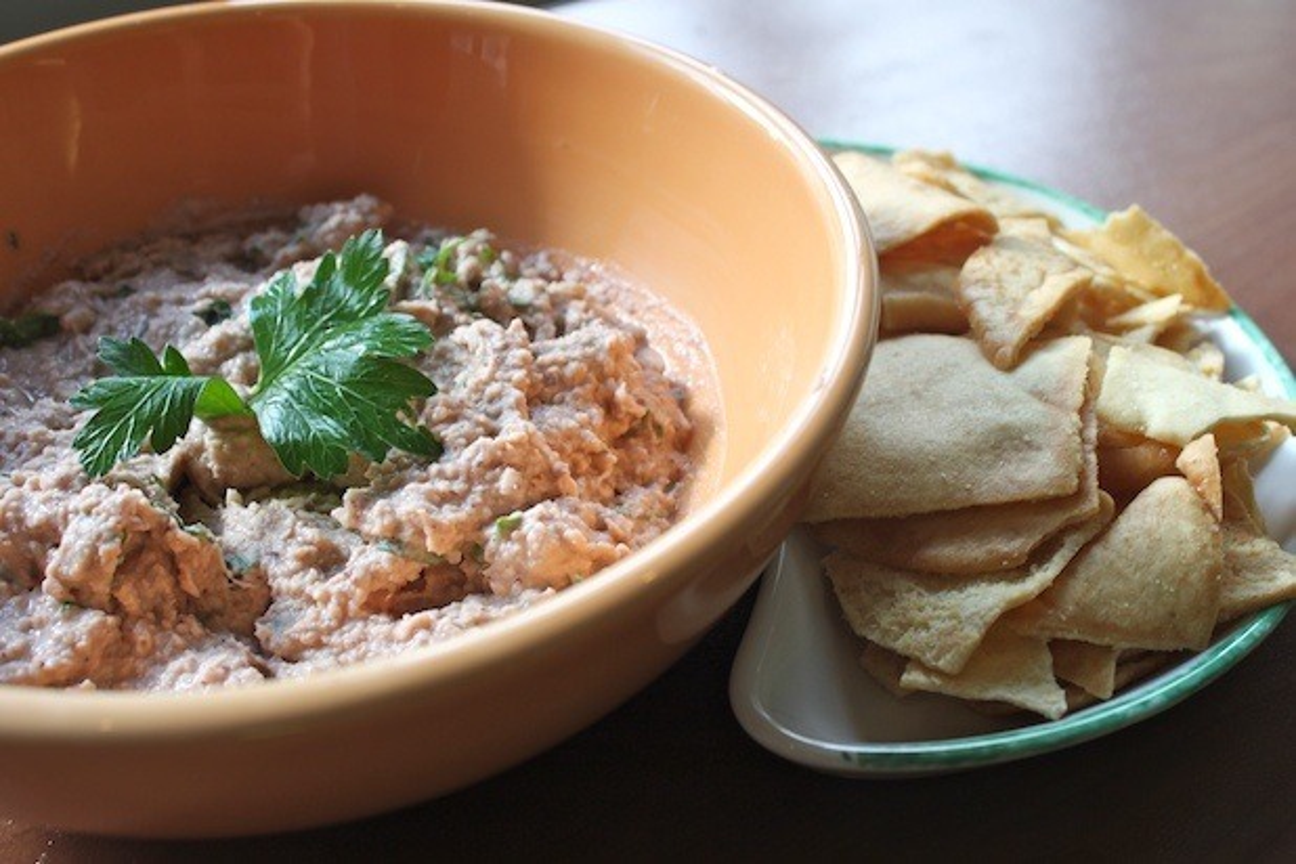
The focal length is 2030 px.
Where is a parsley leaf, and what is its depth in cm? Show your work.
Pixel: (296, 378)
Edge pixels: (78, 433), (430, 340)
Size in the image = √((430 - 78)² + (433 - 340)²) = 364 px
Real size ≈ 6.1 cm
Depth = focal length · real size / size in the image = 2030 · 6.1 / 364 = 34.0 cm
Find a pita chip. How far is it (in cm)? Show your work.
Pixel: (957, 430)
Edge pixels: (821, 468), (1085, 393)
Size in the image = √((1085 - 821)² + (468 - 393)²) = 274 px
Real size ≈ 4.9 cm
Depth = focal length · real size / size in the image = 2030 · 4.9 / 274 = 36.3 cm
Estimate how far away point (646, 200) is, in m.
0.398
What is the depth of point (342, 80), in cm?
41.4
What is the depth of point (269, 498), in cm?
33.9
